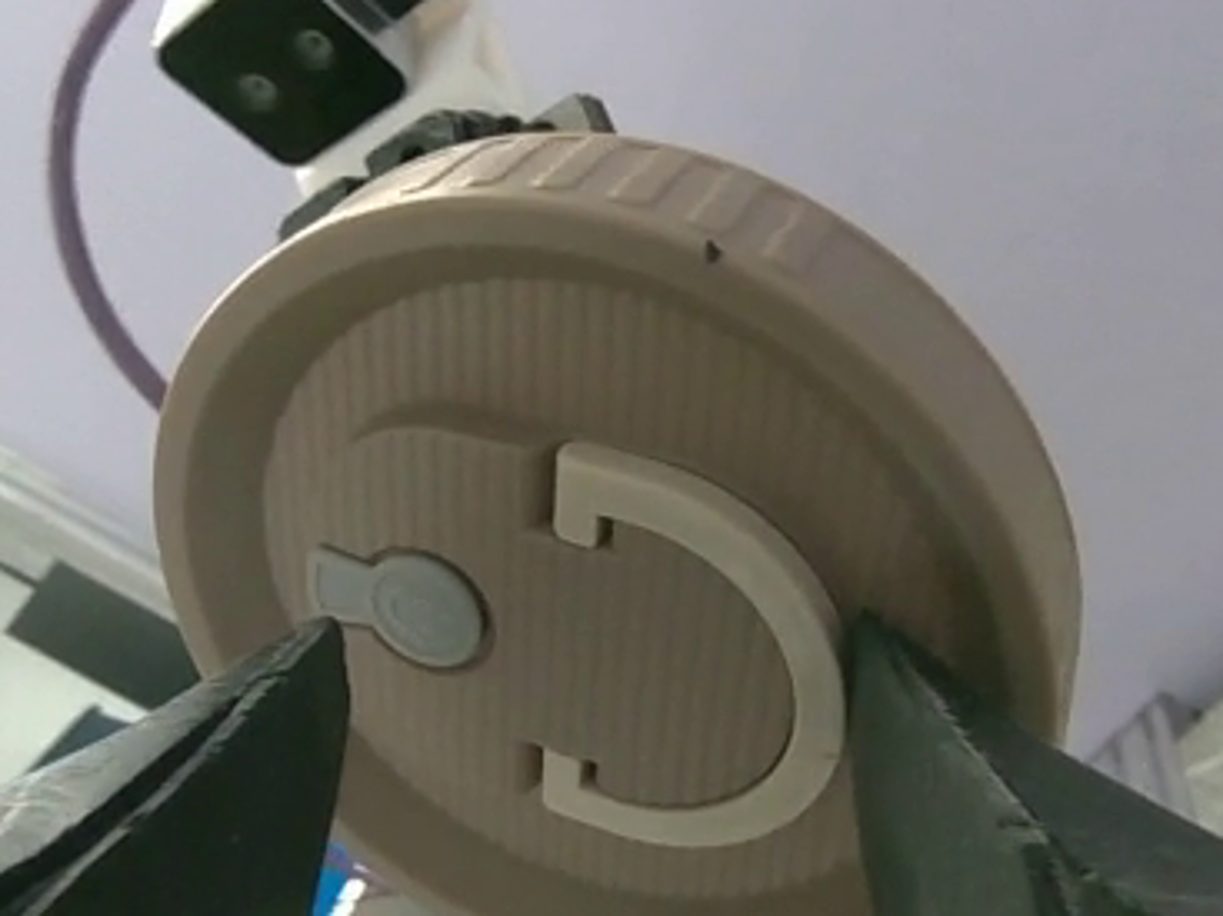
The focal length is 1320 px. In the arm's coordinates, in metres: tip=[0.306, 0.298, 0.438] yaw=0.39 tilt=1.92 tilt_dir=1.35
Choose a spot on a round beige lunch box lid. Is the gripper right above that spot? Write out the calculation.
Round beige lunch box lid: at (588, 421)
Going straight down, the gripper lands at: (591, 651)
Error right in the picture ≈ 0.023 m
Error up in the picture ≈ -0.003 m
Picture right, in the arm's axes = (cos(yaw), sin(yaw)) = (cos(0.39), sin(0.39)) = (0.925, 0.380)
Picture up, in the arm's axes = (-sin(yaw), cos(yaw)) = (-0.380, 0.925)
Move = error right × picture right + error up × picture up = 0.023 × (0.925, 0.380) + (-0.003) × (-0.380, 0.925) = (0.022, 0.006) m
Target = tip + move = (0.306, 0.298) + (0.022, 0.006) = (0.328, 0.304) m
Length of the move = √(0.022² + 0.006²) = 0.023 m
Lined up (within 0.02 m)? 0.023 ≥ 0.02, so no
